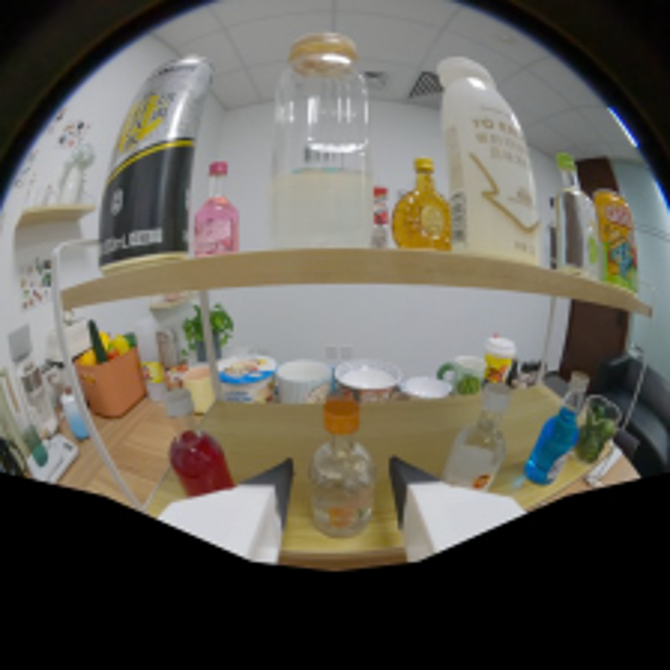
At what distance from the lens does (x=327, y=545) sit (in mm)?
128

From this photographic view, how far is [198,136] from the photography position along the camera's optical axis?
1.203m

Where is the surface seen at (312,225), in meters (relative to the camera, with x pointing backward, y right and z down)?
(-0.090, -0.008, -0.041)

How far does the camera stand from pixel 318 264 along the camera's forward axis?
7.6 centimetres

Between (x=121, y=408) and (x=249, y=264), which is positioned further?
(x=121, y=408)

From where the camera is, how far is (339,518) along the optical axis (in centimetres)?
12.4

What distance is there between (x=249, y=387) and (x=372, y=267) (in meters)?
0.474

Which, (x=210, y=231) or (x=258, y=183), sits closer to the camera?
(x=210, y=231)

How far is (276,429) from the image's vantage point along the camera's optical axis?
259 mm

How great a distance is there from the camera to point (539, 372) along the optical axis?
12.30 inches

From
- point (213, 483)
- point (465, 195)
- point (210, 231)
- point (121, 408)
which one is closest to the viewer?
point (465, 195)

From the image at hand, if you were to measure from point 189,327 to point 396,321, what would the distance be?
1449 mm

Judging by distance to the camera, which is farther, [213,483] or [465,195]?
[213,483]

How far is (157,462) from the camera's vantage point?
35.9 centimetres

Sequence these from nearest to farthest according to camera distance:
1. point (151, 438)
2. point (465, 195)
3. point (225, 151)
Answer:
point (465, 195)
point (151, 438)
point (225, 151)

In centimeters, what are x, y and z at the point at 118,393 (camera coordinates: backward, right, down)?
(-45.6, -52.8, 13.8)

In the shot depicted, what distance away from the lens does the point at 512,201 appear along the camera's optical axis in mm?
86

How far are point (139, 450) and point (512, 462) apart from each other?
23.94 inches

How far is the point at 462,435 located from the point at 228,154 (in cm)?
228.9

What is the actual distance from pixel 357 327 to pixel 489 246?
189.0cm

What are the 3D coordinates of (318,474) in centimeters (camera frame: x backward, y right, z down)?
(-12.3, -0.9, 7.1)

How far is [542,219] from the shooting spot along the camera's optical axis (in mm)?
1742

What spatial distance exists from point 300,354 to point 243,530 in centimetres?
198.9
